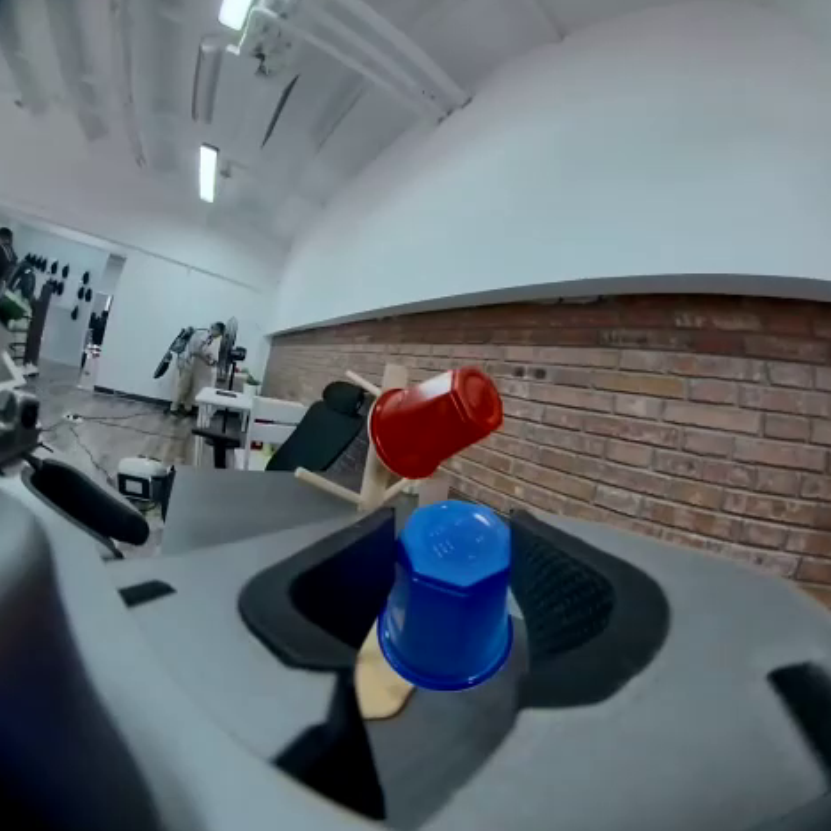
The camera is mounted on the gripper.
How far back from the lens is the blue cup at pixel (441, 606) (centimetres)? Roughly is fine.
8 centimetres
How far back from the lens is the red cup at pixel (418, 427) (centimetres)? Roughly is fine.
17 centimetres
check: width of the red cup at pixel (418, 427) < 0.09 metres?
yep
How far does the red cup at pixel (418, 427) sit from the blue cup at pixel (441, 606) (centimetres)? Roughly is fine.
11 centimetres
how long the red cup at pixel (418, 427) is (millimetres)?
91 millimetres
